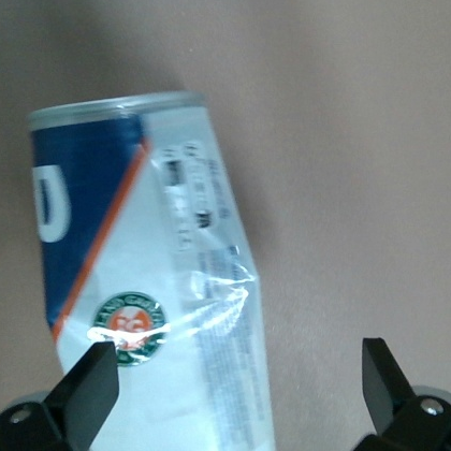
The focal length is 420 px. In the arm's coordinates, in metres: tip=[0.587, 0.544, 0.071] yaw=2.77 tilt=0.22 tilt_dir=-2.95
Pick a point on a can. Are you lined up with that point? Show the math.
Can: pixel (149, 271)
Where the gripper would land: (234, 331)
Error right in the picture ≈ -0.034 m
Error up in the picture ≈ 0.031 m
Picture right, in the arm's axes = (cos(yaw), sin(yaw)) = (cos(2.77), sin(2.77)) = (-0.932, 0.363)
Picture up, in the arm's axes = (-sin(yaw), cos(yaw)) = (-0.363, -0.932)
Move = error right × picture right + error up × picture up = -0.034 × (-0.932, 0.363) + 0.031 × (-0.363, -0.932) = (0.020, -0.041) m
New position = tip + move = (0.587, 0.544) + (0.020, -0.041) = (0.607, 0.503) m
Distance to move = √(0.020² + (-0.041)²) = 0.046 m
Lined up (within 0.02 m)? 0.046 ≥ 0.02, so no
